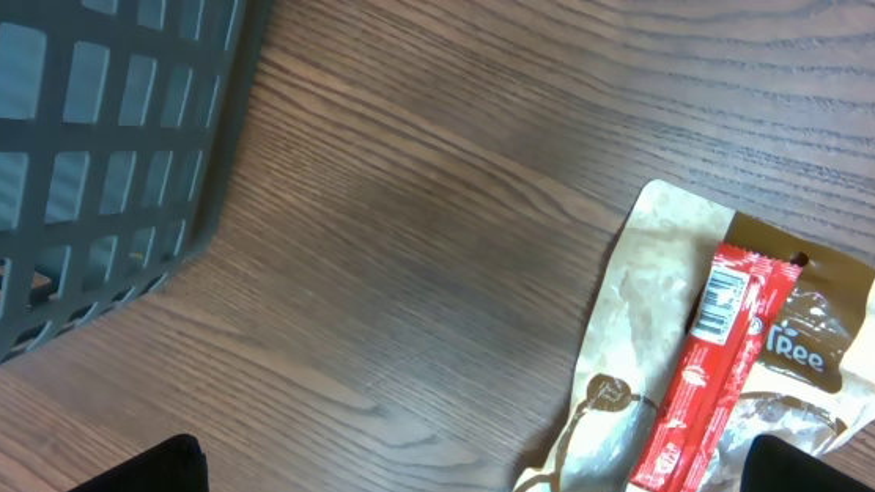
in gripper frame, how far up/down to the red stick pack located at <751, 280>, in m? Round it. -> Move 0.02 metres down.
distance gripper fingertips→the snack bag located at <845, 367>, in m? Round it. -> It measures 0.22 metres.
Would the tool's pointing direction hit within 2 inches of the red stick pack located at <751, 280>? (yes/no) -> No
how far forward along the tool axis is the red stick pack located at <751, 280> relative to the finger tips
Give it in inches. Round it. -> I'd say 5 inches.
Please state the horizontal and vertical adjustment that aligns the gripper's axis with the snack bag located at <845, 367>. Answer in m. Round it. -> It's 0.17 metres right and 0.06 metres down in the gripper's frame.
